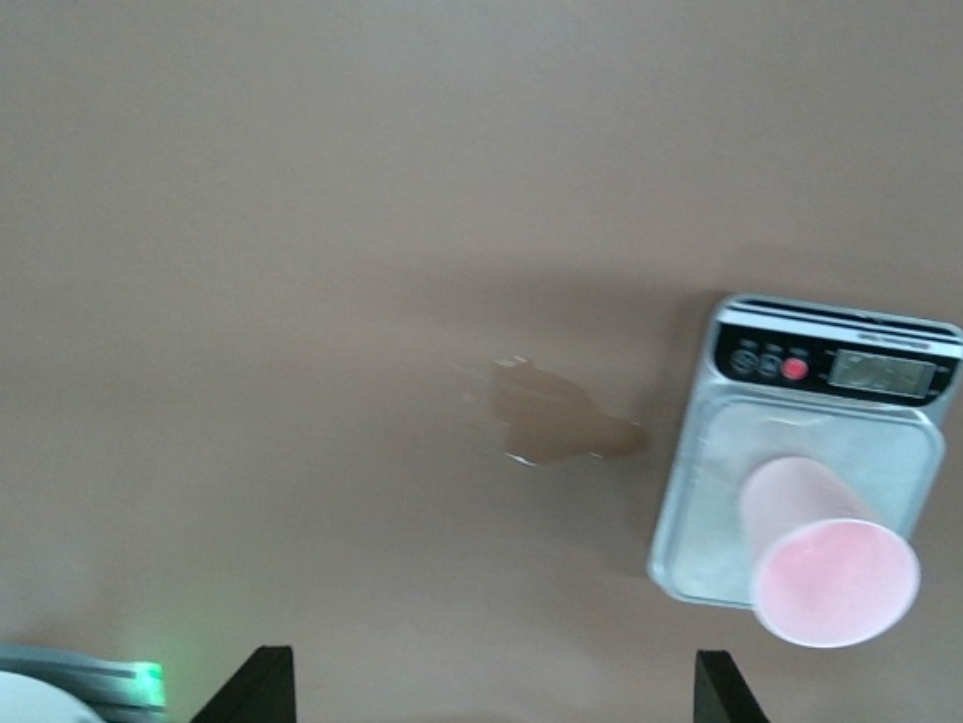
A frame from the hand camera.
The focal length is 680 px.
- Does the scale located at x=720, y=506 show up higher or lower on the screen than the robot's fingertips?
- Higher
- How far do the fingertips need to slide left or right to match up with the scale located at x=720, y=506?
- Right 0.118 metres
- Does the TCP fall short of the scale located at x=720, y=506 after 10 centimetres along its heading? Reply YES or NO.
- YES
